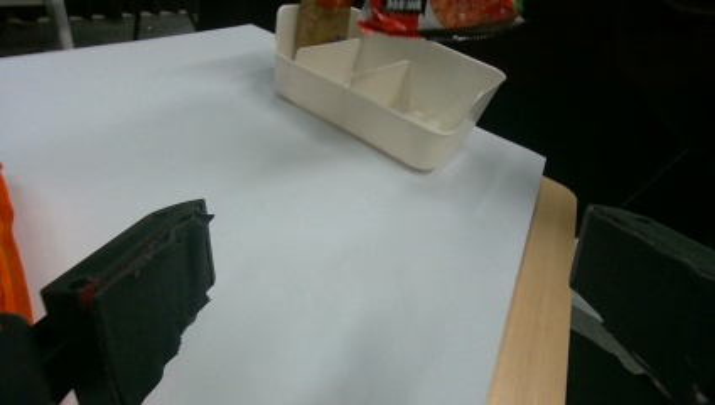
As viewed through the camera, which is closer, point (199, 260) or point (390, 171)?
point (199, 260)

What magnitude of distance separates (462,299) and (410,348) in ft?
0.203

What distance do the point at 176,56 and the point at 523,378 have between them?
485 millimetres

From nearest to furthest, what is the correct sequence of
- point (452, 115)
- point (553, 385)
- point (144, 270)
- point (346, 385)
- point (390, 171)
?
point (144, 270), point (346, 385), point (553, 385), point (390, 171), point (452, 115)

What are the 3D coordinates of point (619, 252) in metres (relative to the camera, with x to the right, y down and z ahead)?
(0.055, 0.010, 0.075)

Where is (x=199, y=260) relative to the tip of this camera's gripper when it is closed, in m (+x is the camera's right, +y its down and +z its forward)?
(-0.046, 0.007, -0.030)

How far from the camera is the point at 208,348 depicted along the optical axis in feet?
0.614

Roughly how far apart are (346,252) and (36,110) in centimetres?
28.0

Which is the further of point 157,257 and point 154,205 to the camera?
point 154,205

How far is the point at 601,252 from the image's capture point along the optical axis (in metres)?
0.080

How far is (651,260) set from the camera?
2.68 inches

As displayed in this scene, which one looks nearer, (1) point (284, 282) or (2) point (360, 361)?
(2) point (360, 361)

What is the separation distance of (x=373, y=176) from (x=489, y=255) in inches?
4.94

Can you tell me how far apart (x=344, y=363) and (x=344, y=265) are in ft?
0.230

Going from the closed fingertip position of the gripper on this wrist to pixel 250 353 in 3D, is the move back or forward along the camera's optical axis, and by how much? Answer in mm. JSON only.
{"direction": "forward", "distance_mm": 79}

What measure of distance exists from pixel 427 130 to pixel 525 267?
0.492 feet

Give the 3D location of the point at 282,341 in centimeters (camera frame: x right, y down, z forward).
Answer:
(-4.1, 7.7, 20.1)

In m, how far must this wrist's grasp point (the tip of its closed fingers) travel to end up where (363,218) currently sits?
0.186

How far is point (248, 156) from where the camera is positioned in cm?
32.3

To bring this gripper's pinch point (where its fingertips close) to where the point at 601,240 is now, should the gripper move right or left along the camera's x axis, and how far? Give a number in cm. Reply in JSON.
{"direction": "right", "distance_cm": 4.3}

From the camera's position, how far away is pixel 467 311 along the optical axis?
0.252 meters

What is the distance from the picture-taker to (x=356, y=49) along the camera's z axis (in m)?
0.465

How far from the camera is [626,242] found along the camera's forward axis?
0.074 m

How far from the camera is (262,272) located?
0.232 meters

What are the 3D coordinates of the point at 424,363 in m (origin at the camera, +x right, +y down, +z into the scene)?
(0.040, 0.094, 0.212)

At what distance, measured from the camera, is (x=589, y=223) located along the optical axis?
83mm

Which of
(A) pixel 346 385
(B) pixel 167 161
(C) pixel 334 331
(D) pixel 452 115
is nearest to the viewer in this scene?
(A) pixel 346 385
